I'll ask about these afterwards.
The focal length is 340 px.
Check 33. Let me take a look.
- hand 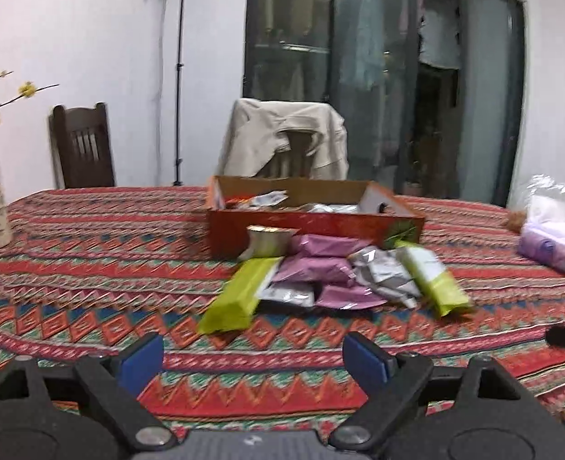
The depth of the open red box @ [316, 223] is 18.1 inches.
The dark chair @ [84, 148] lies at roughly 38.1 inches from the camera.
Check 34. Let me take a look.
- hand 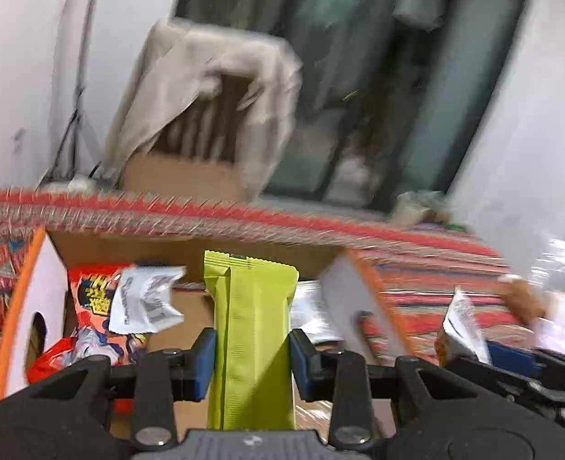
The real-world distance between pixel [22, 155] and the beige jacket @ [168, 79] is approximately 29.8 inches.
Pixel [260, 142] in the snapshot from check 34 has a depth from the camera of 43.7 inches.
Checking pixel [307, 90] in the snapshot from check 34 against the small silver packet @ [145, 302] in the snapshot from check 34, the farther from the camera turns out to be pixel [307, 90] in the snapshot from check 34.
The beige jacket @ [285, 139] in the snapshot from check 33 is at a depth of 56.4 inches.
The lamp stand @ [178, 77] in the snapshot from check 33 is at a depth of 67.4 inches.
